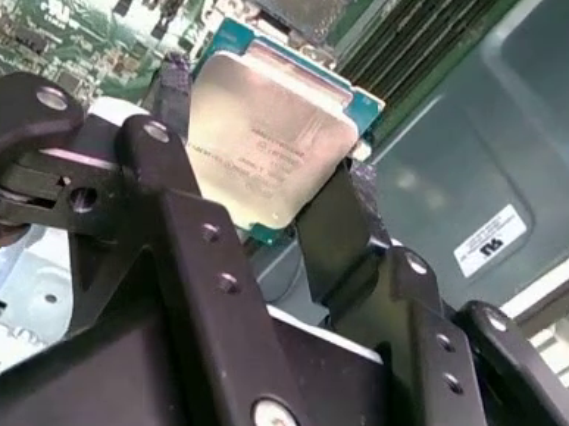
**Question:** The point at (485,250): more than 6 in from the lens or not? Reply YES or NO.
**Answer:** YES

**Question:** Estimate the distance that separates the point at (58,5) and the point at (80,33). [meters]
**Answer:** about 0.017 m

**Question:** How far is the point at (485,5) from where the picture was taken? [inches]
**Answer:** about 11.4 in

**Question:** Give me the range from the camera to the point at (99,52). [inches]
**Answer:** about 11.4 in

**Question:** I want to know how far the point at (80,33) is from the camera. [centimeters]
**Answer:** about 28.3 cm

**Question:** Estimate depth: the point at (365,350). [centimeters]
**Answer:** about 9.7 cm

